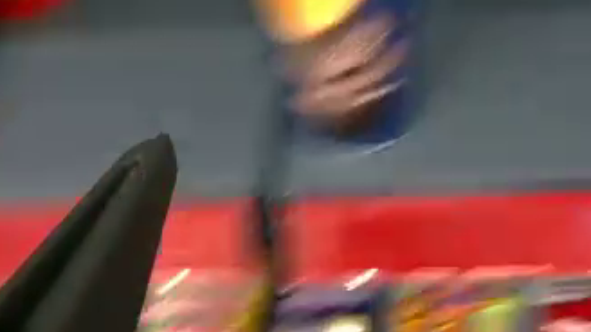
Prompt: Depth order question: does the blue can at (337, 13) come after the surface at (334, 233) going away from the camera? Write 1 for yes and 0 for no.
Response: 0

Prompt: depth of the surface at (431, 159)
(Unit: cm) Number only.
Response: 26

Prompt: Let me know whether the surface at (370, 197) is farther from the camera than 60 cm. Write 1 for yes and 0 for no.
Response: 0

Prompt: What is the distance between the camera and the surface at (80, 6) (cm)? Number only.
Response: 40

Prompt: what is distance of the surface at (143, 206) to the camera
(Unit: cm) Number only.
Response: 12

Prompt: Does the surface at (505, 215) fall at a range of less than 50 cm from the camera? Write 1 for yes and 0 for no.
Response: 1

